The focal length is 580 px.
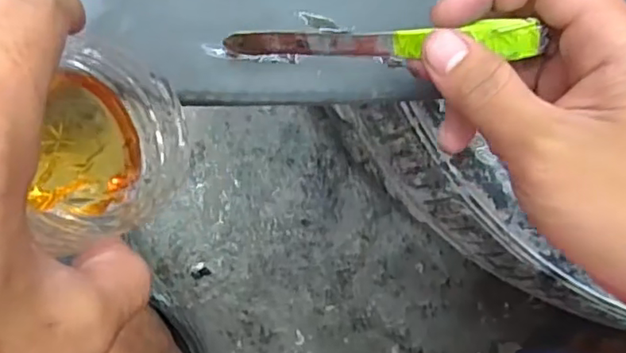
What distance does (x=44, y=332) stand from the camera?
0.152 metres

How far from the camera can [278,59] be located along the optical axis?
0.874 ft

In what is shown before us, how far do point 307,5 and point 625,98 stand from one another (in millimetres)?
144

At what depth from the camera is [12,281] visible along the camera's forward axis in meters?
0.145

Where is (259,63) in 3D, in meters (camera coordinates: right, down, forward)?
(-0.024, -0.053, 0.266)

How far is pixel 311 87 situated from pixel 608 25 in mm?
127

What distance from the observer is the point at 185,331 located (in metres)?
0.552

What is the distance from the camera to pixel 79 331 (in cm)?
16.2

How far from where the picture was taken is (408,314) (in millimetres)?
618

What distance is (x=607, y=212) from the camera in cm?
18.3

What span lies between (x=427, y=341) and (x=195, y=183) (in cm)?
29.4

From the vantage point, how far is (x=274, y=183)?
590 millimetres

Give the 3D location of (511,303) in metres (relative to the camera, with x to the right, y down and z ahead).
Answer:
(0.218, 0.138, 0.637)

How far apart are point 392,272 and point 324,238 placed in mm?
82

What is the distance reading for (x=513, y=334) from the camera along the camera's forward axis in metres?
0.633

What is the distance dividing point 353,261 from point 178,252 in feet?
0.584

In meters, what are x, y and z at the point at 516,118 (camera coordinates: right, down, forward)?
(0.069, -0.020, 0.193)

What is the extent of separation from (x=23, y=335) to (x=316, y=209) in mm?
456
